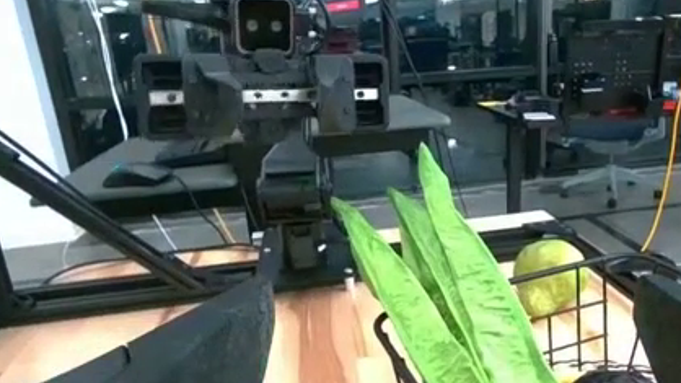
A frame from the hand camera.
In camera coordinates, the spot at pixel x=20, y=255 has a depth of 3.07m.
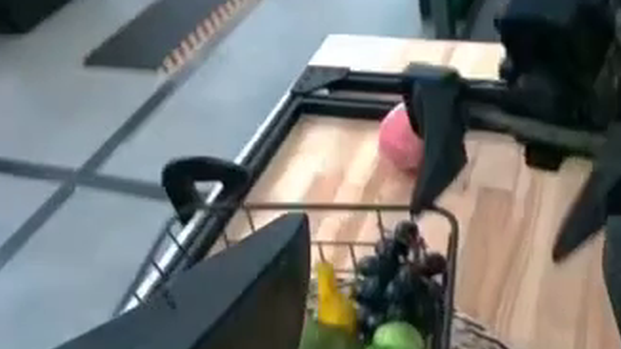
In camera coordinates, the spot at pixel x=580, y=288 has a depth of 0.51m.
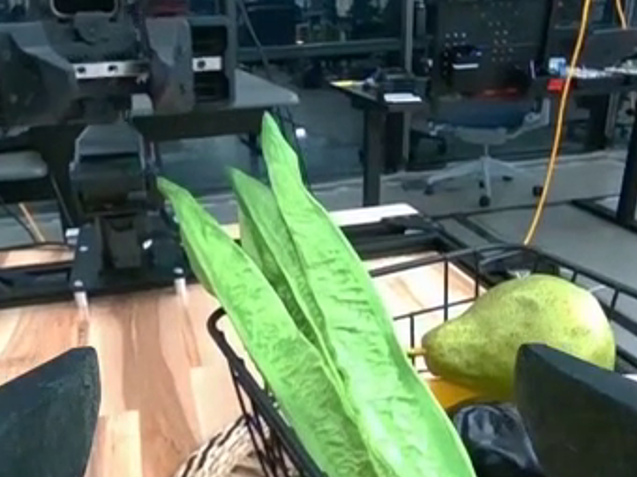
In camera coordinates, the spot at pixel x=165, y=247 has a depth of 0.67m.
